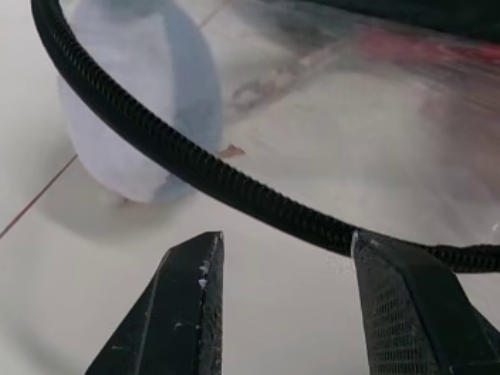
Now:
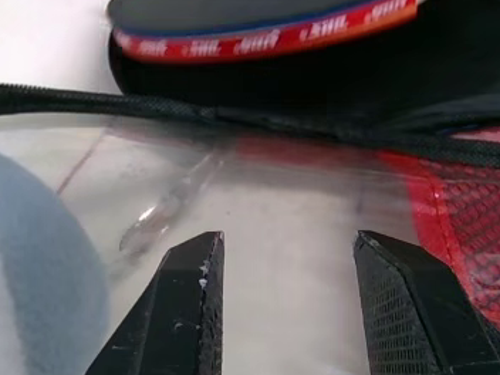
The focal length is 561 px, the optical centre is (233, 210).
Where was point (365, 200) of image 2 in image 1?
[455, 83]
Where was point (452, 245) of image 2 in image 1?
out of view
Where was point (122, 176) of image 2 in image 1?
[242, 47]
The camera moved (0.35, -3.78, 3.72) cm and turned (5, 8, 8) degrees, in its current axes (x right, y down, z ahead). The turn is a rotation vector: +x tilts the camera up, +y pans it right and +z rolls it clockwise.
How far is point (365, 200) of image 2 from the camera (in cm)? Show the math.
In image 1: (455, 83)
Lens distortion: small
Corrected for the turn = (455, 83) rotated by (-5, -8, -8) degrees = (351, 115)
Disparity in y = 115 - 200 = -85 px
Pixels from centre = 115 - 210 = -95 px
Depth = (focal length · move down - pixels from centre · move ahead) / disparity = (561 · (-3.78) - (-95) · 3.72) / (-85) = (-2120.58 - (-353.4)) / (-85) = -1767.18 / (-85) = 20.8 cm
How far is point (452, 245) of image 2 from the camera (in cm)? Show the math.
In image 1: out of view, so can't triangulate
Depth ≈ 17.6 cm
